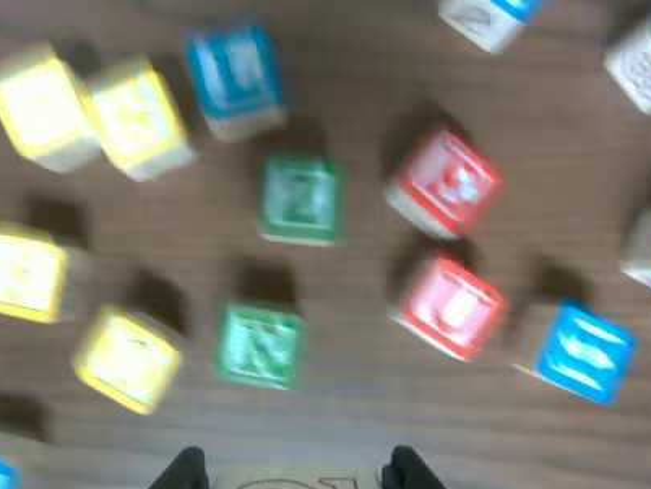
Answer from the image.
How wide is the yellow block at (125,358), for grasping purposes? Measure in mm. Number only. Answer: 38
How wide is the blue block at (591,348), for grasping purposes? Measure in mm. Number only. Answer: 34
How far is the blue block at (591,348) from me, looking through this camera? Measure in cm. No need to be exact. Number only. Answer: 21
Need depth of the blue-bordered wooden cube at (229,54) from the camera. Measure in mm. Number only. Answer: 202
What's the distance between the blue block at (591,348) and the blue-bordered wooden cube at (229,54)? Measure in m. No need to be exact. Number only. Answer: 0.18
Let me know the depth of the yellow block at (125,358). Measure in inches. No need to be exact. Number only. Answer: 8
